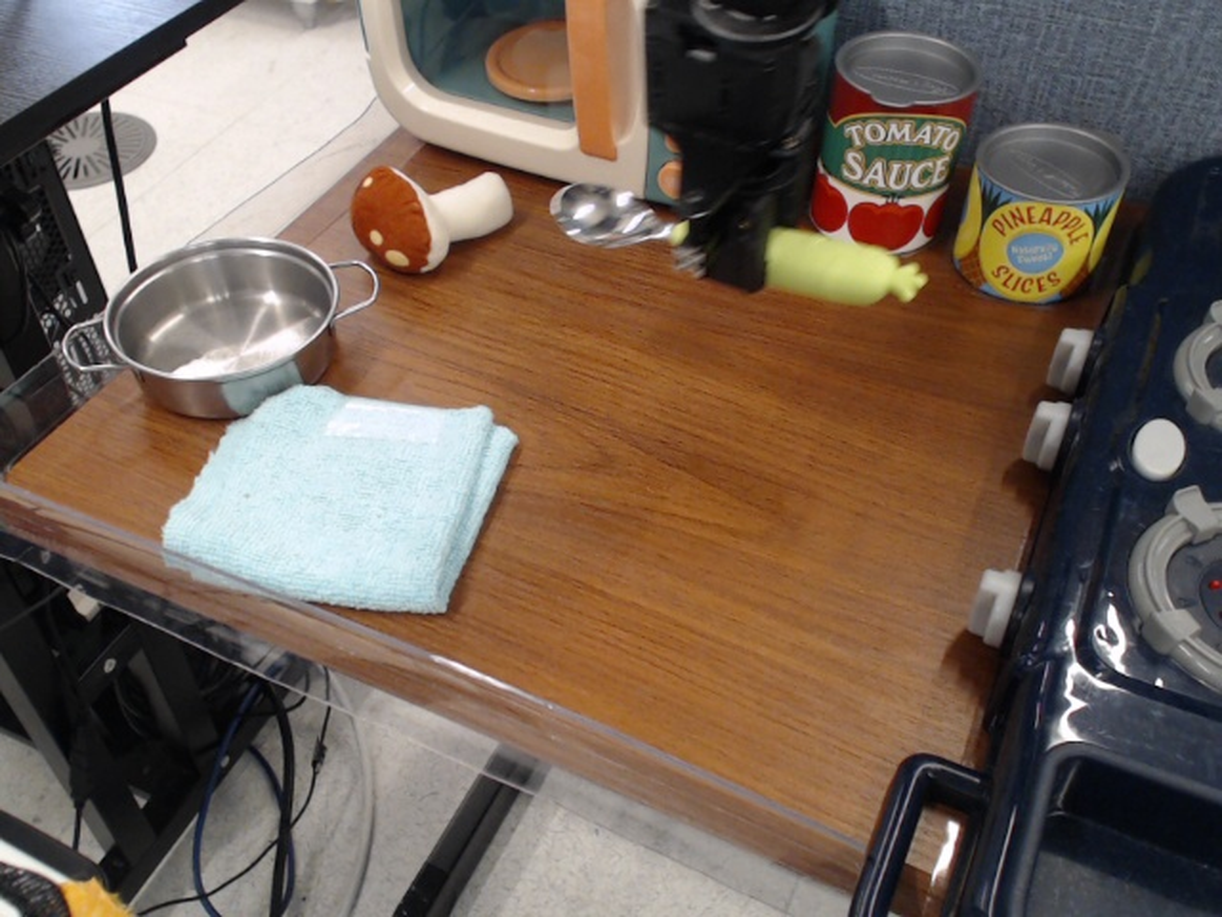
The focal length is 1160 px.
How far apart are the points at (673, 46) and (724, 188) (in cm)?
4.8
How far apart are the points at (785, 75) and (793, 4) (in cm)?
2.9
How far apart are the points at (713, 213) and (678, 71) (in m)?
0.050
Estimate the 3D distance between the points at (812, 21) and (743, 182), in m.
0.055
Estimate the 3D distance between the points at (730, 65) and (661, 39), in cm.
2.5
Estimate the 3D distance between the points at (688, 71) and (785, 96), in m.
0.034
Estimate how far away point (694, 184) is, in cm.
38.5
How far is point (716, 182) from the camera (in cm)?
38.5
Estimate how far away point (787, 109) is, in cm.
39.5
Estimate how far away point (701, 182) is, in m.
0.386
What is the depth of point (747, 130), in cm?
39.0
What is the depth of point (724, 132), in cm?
39.5
